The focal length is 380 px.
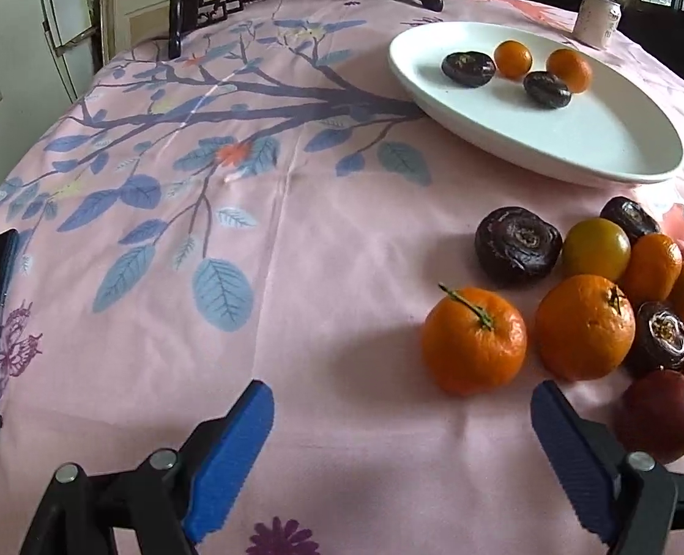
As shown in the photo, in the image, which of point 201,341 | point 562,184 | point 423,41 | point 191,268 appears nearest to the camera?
point 201,341

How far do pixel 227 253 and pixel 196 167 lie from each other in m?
0.085

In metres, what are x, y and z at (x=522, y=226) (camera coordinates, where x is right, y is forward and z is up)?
(0.084, 0.160, 0.024)

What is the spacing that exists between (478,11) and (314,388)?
58.1cm

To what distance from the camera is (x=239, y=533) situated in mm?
108

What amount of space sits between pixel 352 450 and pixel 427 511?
1.38 inches

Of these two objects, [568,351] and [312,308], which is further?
[312,308]

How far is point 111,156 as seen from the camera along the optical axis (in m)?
0.251

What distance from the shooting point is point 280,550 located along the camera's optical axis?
0.104m

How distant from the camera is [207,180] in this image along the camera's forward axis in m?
0.217

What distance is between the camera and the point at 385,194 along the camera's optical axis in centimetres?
20.0

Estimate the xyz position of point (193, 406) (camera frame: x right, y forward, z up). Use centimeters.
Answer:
(-6.1, 13.7, -5.1)

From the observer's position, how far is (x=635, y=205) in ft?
0.554

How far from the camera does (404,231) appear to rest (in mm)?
184

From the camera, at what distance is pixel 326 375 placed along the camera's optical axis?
14.4cm

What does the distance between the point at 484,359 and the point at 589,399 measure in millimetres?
61

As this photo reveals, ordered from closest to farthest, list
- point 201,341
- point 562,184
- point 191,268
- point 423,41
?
1. point 201,341
2. point 191,268
3. point 562,184
4. point 423,41

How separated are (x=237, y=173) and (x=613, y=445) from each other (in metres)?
0.224

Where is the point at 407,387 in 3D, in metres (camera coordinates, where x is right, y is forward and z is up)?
(0.024, 0.139, -0.043)

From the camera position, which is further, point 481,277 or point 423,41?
point 423,41

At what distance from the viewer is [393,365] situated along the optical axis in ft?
0.475

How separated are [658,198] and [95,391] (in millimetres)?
366
